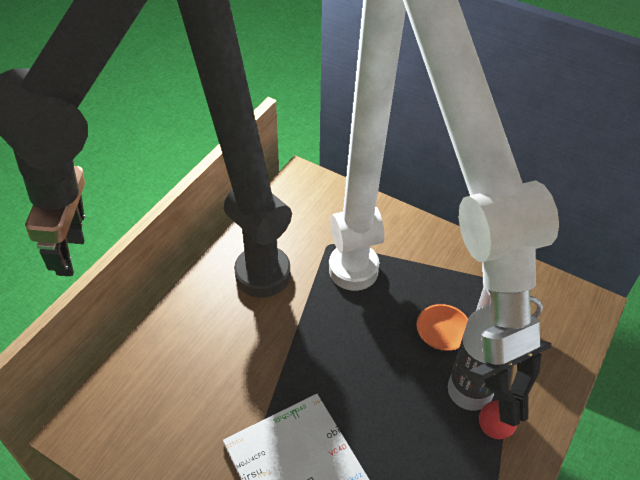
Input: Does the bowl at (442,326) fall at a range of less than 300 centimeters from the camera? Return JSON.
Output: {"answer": true}
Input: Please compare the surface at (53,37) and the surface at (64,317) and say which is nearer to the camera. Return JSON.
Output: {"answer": "surface at (53,37)"}
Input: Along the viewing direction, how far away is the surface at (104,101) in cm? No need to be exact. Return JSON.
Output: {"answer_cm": 260}
